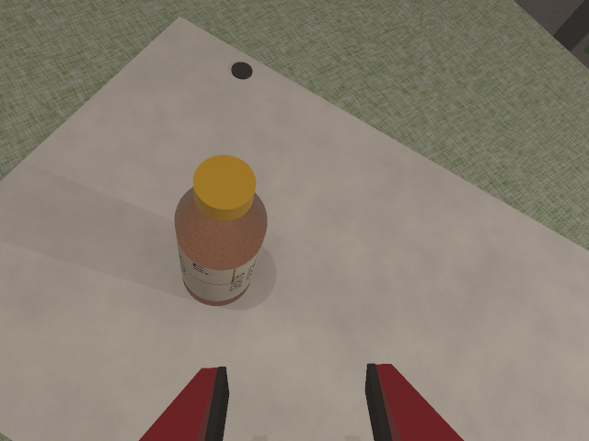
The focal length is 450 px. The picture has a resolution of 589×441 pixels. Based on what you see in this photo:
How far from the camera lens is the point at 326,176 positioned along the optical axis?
396 millimetres

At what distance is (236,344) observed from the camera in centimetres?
32.3

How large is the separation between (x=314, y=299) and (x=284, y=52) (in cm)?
25.3

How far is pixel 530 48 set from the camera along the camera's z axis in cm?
52.3

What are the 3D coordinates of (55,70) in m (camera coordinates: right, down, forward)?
(-0.210, -0.132, 0.394)

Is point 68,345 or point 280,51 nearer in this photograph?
point 68,345

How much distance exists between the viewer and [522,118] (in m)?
0.473

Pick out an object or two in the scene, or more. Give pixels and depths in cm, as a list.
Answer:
- bottle [220, 231]: 22.8 cm
- coin [241, 70]: 42.6 cm

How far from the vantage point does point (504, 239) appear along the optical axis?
40.2cm

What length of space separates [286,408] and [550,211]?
1.014 feet

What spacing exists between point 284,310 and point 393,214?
5.12 inches

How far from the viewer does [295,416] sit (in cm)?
31.0

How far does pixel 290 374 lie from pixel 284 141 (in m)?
0.200

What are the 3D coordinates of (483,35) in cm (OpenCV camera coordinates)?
(21.8, -21.4, 51.8)

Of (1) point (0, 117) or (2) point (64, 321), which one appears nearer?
(2) point (64, 321)

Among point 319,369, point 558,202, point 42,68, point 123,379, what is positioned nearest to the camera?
point 123,379

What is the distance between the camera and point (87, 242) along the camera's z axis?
1.096 ft

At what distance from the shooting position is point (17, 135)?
0.362 meters
